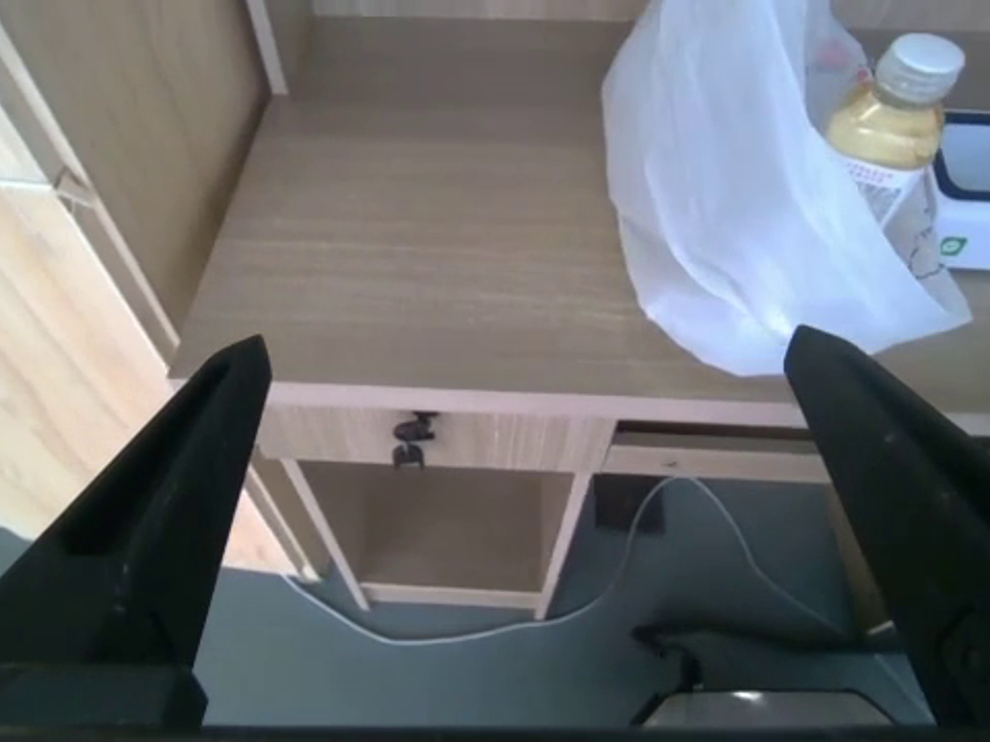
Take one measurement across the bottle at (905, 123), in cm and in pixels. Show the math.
Actual size ≈ 5.5 cm
Opposite edges: (861, 87), (937, 149)
Apparent size = √((937 − 861)² + (149 − 87)²) = 98 px
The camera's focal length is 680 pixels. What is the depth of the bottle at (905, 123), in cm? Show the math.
Distance = focal length × actual size / apparent size = 680 × 5.5 / 98 = 38.2 cm
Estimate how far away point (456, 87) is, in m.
0.631
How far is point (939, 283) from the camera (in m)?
0.404
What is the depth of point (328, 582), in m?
1.068
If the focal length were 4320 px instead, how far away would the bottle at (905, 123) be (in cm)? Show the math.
Distance = focal length × actual size / apparent size = 4320 × 5.5 / 98 = 242.4 cm
